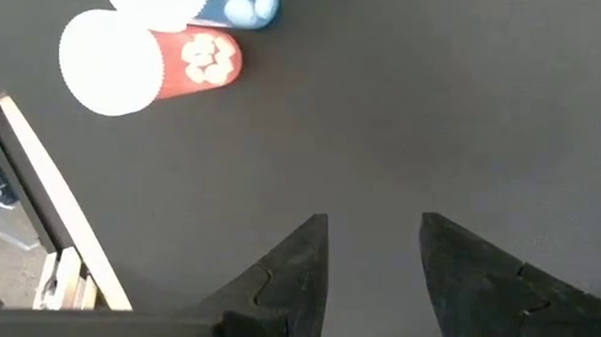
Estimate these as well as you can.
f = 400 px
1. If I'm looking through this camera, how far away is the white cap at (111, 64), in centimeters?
10.3
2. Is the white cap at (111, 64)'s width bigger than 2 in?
no
